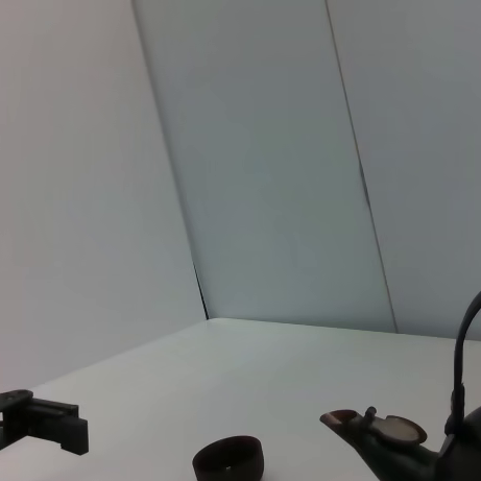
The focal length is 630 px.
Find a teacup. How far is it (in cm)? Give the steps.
Position in the image: (229, 464)
Opposite edges: (195, 474), (263, 463)
Span in pixels = √((263 - 195)² + (474 - 463)²) = 69 px
Real span ≈ 4.8 cm
Distance = focal length · real span / span in pixels = 630 · 4.8 / 69 = 43.8 cm
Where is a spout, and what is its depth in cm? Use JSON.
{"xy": [368, 426], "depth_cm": 30.5}
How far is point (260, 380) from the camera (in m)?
0.692
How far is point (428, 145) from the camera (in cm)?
65.8
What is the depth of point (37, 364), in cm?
88.1
